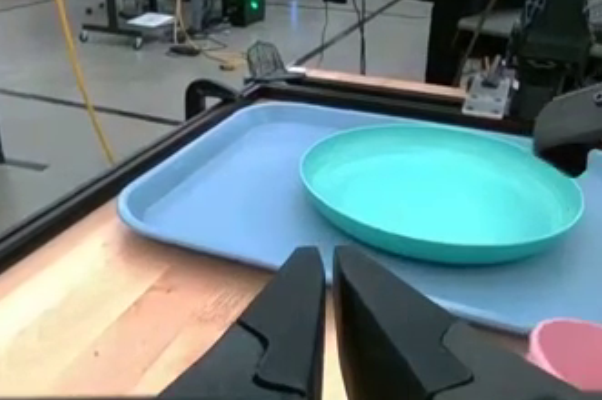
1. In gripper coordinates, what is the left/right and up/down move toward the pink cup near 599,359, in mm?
It's 109 millimeters right and 82 millimeters down.
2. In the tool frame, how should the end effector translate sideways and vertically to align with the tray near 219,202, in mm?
Move 56 millimeters left and 168 millimeters down.
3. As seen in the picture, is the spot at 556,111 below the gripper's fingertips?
No.
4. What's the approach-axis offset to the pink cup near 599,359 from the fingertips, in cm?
About 7.7 centimeters, forward only.
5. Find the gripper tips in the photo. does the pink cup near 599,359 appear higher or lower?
The pink cup near 599,359 is lower in the photo.
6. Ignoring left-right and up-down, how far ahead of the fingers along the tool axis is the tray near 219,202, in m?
0.409 meters along the approach axis.
